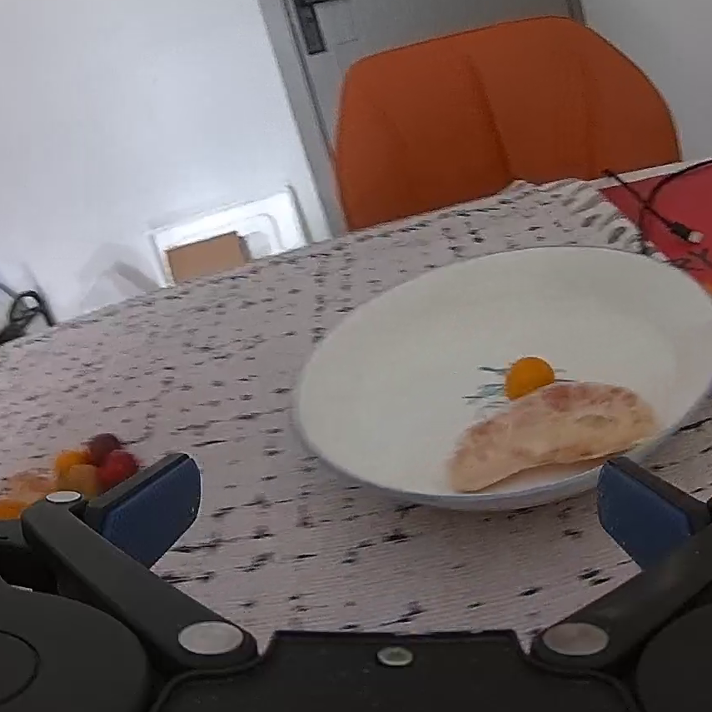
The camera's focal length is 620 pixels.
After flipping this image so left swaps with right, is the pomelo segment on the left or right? left
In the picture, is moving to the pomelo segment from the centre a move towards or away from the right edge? towards
